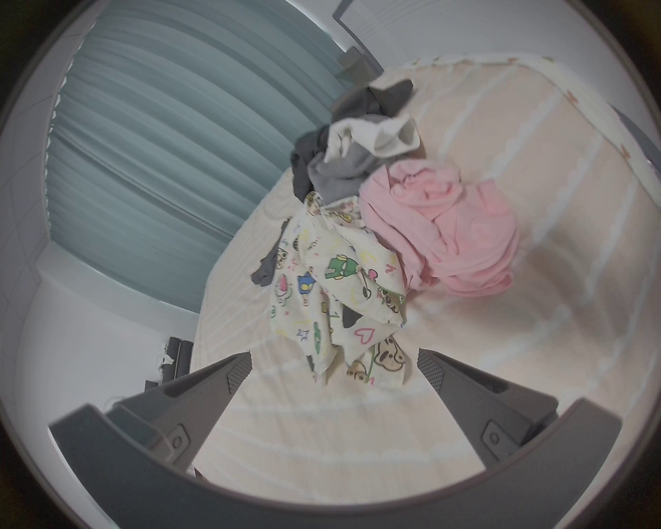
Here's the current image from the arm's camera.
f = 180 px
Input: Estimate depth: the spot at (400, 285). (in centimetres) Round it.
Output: That's 17 centimetres.
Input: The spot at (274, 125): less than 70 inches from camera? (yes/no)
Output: yes
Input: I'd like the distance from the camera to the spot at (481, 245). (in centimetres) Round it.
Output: Somewhere near 14 centimetres.
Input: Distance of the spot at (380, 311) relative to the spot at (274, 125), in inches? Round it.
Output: About 53 inches, straight-line.
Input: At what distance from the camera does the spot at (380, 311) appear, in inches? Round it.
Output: I'd estimate 8 inches.
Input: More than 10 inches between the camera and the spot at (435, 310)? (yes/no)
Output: no
